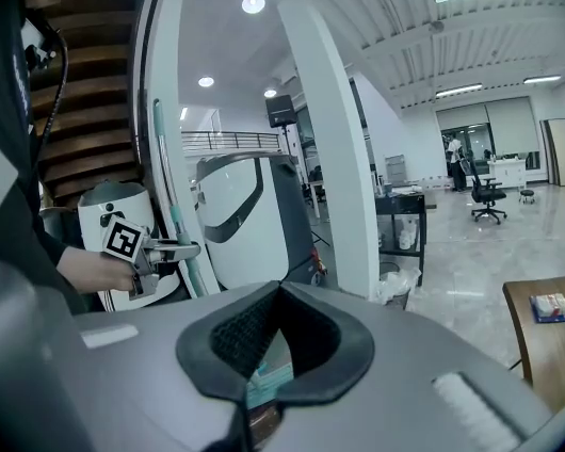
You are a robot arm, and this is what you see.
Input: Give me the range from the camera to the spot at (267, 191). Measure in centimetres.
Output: about 93.6 centimetres
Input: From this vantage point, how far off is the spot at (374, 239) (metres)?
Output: about 0.968 metres
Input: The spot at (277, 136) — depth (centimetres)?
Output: about 708.1 centimetres
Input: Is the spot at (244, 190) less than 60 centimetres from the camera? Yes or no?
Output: no
